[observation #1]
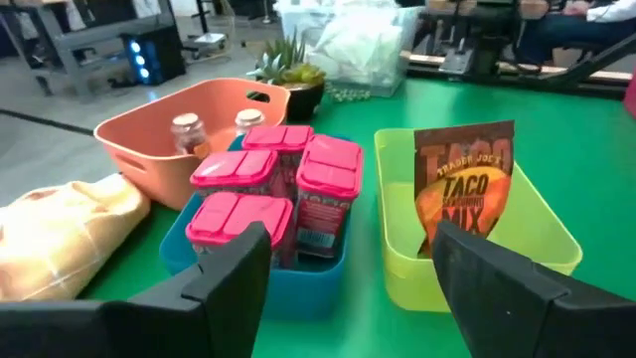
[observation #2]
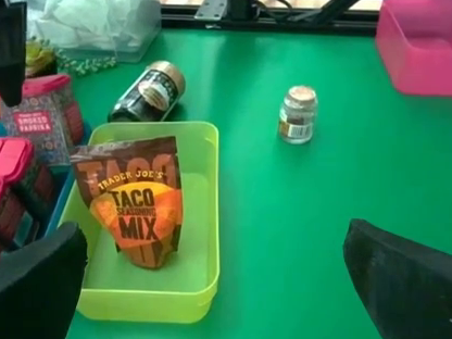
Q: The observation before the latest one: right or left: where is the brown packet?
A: Right
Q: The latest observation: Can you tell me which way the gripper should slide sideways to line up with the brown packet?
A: Left
